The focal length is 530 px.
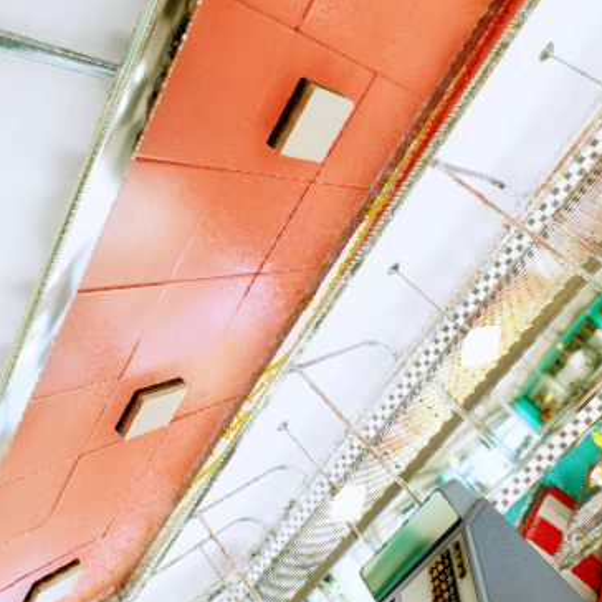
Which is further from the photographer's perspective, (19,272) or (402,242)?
(402,242)

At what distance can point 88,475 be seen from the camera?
3.55 metres

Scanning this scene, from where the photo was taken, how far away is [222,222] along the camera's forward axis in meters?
2.64

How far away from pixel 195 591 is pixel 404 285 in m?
4.61

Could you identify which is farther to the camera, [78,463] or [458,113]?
[78,463]

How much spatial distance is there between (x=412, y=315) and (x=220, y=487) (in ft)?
8.24

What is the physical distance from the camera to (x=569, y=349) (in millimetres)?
4605

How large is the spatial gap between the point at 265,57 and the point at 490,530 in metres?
1.81

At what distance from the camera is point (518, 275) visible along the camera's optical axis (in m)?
4.79

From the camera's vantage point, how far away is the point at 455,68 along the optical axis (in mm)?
2996

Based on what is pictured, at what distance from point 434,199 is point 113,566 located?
4.33 m

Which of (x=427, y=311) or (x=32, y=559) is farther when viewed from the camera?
(x=427, y=311)

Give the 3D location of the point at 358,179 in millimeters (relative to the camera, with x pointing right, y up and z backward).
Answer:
(366, 766, -3231)

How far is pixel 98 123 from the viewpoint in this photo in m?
1.59

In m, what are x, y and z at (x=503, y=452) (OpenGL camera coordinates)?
(1.96, -1.44, -5.06)

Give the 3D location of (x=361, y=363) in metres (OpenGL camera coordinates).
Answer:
(0.66, -0.63, -5.59)

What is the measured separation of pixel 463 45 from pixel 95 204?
7.67 ft

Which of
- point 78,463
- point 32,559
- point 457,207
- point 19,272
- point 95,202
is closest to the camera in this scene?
point 95,202

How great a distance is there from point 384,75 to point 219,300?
1.55m

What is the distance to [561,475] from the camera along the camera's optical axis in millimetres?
4753

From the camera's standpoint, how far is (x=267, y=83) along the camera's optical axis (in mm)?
2159

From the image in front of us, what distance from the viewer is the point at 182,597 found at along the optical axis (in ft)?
21.7

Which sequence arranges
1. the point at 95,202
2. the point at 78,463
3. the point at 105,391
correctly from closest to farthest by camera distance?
1. the point at 95,202
2. the point at 105,391
3. the point at 78,463
